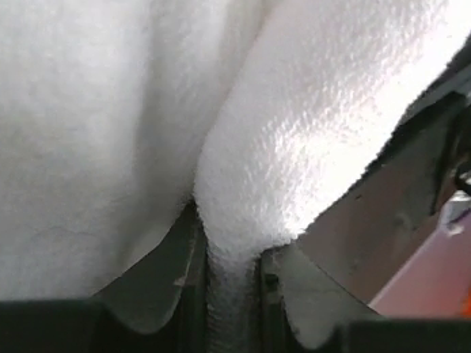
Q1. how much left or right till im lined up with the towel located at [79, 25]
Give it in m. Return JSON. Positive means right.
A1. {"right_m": -0.033}

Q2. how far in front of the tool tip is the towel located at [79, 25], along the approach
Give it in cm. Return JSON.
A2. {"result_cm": 1.2}

